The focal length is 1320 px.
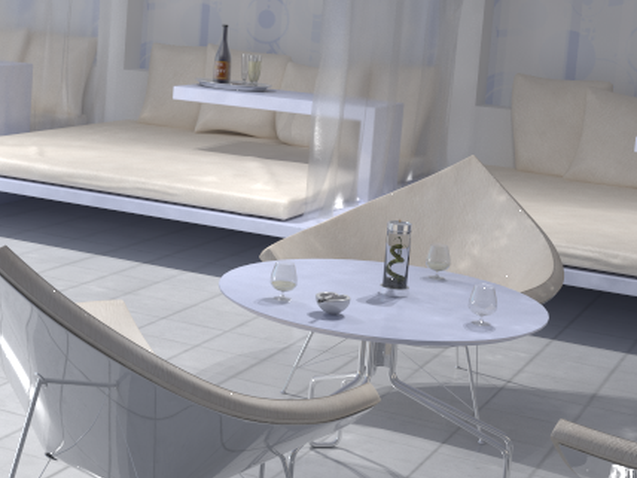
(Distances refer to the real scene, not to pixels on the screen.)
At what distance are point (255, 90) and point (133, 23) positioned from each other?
1819mm

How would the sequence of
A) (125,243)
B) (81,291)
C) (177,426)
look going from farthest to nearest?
(125,243), (81,291), (177,426)

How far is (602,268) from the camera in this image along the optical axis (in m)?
5.11

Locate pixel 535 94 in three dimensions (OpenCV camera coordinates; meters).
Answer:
(1.12, -0.76, 7.06)

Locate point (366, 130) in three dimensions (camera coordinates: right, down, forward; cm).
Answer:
(22, -49, 602)

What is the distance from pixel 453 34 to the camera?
6.99 m

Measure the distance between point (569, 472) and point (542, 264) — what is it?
2.28 ft

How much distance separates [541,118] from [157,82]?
2263 millimetres

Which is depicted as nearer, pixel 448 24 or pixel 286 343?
pixel 286 343

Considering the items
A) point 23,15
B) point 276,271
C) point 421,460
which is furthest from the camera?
point 23,15

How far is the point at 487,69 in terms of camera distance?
291 inches

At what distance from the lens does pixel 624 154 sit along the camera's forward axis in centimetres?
677

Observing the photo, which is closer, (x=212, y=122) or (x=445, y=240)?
(x=445, y=240)

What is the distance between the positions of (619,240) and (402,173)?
143cm

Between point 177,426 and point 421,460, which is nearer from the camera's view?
point 177,426

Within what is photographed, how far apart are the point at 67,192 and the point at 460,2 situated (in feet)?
7.76

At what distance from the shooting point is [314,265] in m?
3.71

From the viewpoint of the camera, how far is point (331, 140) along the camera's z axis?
5520mm

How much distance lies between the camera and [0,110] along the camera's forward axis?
6994 millimetres

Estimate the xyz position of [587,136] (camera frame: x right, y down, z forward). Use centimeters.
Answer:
(134, -52, 686)

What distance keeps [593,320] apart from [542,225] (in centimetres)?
50

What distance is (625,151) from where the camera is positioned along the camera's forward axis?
267 inches

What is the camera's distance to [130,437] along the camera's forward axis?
2669 millimetres
